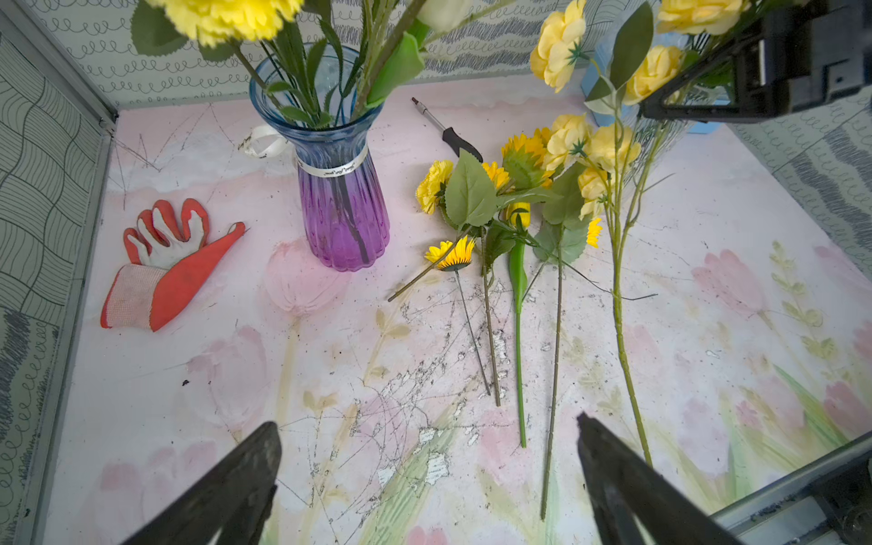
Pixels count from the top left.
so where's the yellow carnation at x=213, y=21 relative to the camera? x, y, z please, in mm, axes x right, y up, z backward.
-70, 74, -100
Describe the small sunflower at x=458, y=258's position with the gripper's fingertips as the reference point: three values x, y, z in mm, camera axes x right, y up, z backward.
36, 59, -292
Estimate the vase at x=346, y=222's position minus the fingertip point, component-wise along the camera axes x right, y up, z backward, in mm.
-87, 92, -225
